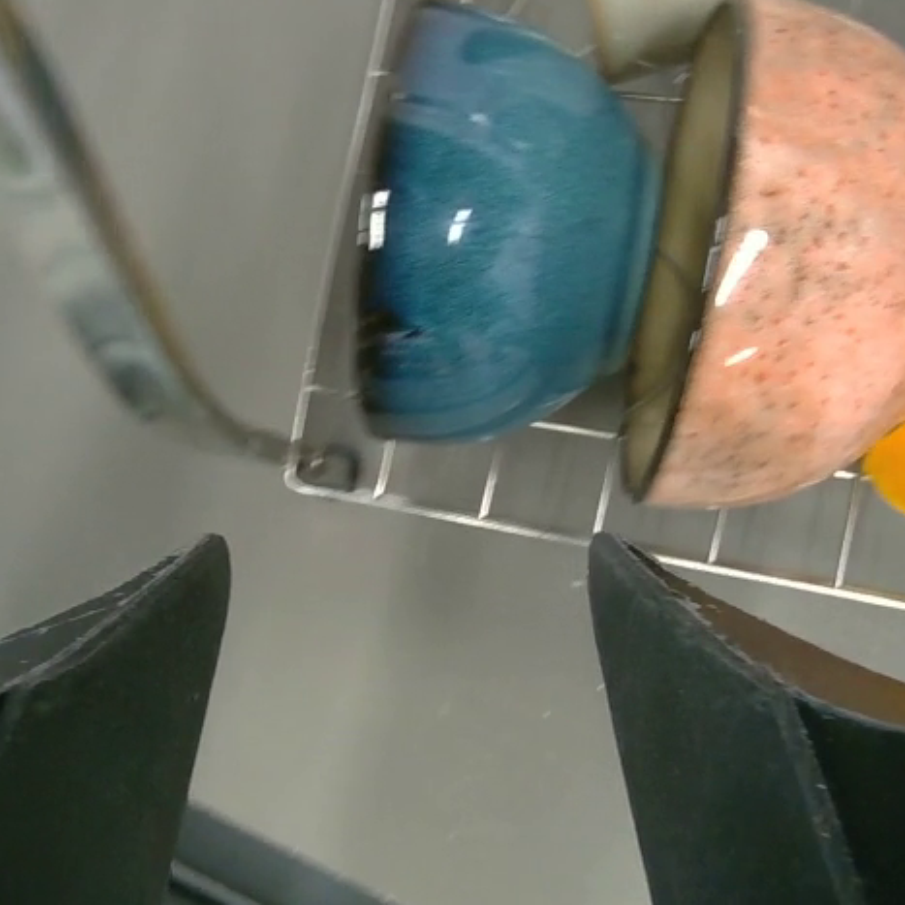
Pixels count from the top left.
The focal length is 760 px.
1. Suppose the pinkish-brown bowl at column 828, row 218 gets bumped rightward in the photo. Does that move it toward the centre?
No
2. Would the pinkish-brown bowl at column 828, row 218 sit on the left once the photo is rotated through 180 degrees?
Yes
